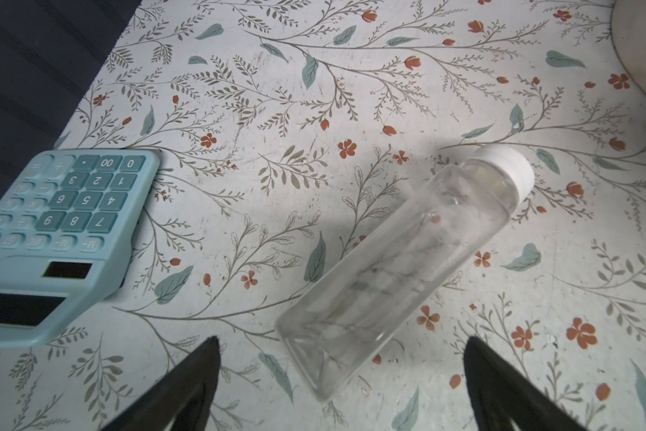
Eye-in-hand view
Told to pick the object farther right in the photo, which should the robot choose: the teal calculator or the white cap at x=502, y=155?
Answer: the white cap
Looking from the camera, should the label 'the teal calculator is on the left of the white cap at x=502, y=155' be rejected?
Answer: no
